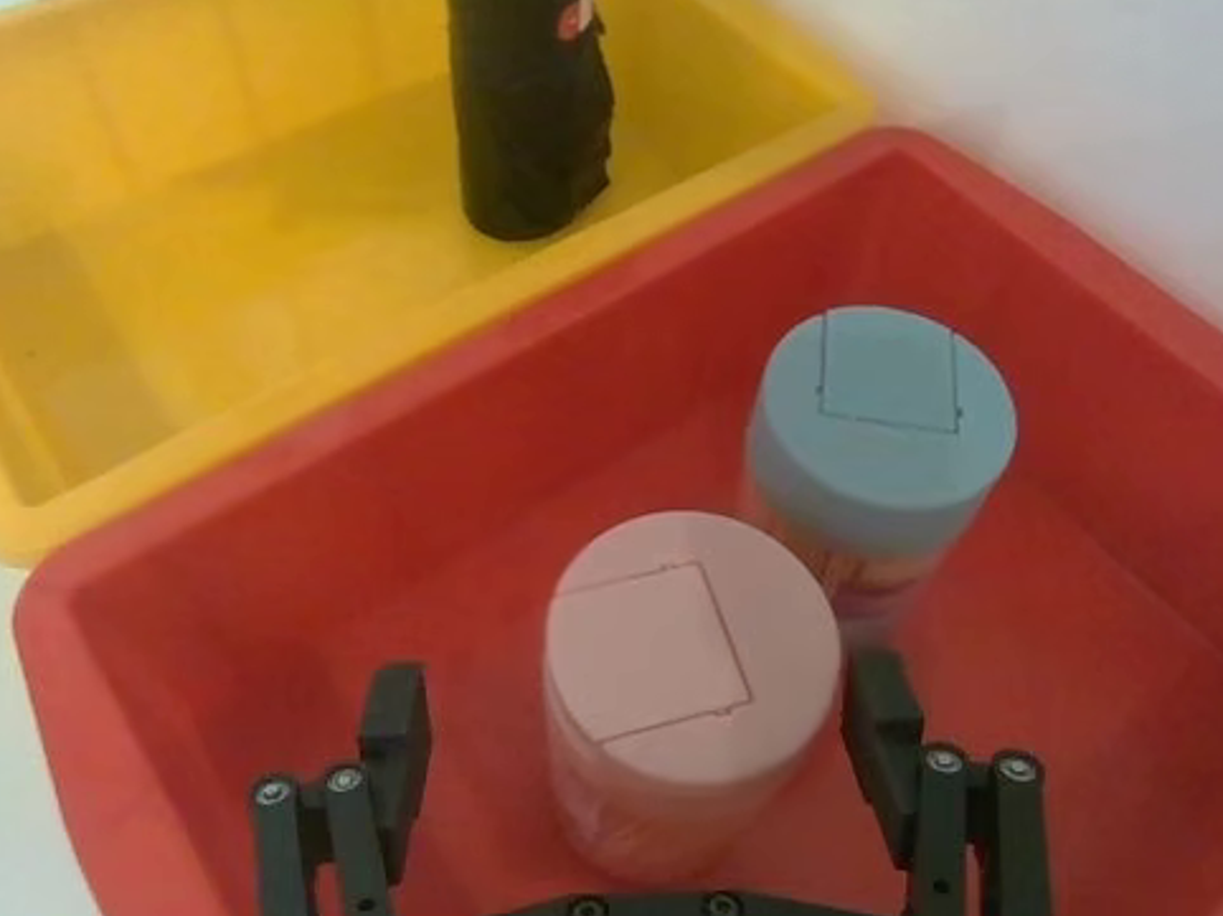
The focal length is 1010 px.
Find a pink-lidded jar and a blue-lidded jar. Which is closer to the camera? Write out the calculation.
Pink-lidded jar: pixel (693, 645), depth ≈ 17.2 cm
Blue-lidded jar: pixel (884, 417), depth ≈ 19.2 cm
Compare the depths: 17.2 < 19.2
Closer: pink-lidded jar
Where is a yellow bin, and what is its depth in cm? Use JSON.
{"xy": [135, 219], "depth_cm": 33.3}
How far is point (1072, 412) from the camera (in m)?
0.25
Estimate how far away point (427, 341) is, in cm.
21.8
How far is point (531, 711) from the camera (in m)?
0.24
